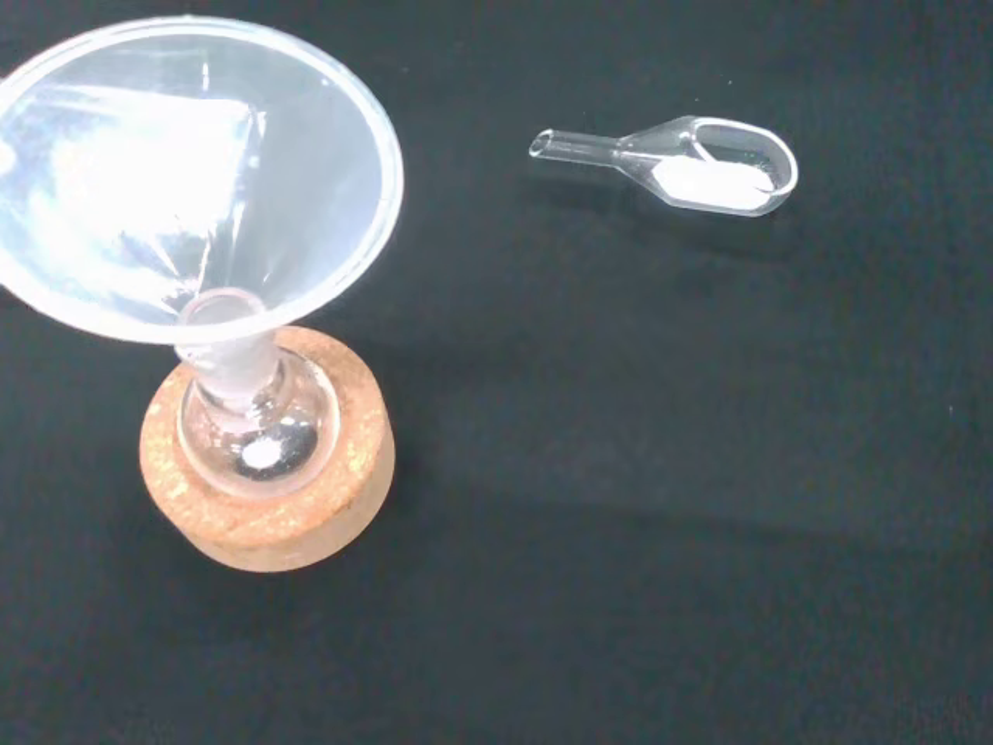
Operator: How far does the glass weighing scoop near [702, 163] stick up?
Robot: 21mm
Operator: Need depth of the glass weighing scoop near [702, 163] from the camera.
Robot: 386mm
